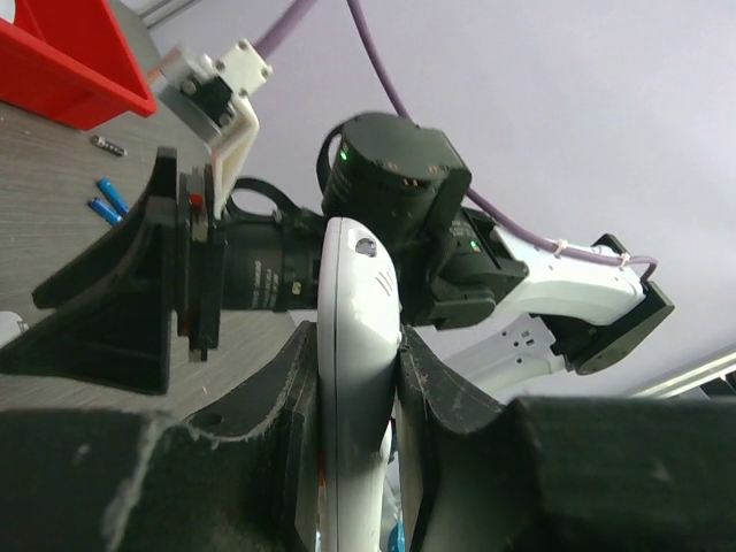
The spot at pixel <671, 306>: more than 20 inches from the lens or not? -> no
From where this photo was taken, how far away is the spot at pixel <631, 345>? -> ~17.2 inches
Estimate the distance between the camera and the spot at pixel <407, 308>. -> ~11.1 inches
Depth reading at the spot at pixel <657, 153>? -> ~29.9 inches
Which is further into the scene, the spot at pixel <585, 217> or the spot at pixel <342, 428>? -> the spot at pixel <585, 217>
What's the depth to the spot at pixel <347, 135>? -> ~8.3 inches
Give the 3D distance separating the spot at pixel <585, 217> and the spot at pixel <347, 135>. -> ~27.2 inches
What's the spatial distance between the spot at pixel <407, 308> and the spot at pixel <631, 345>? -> ~11.2 inches
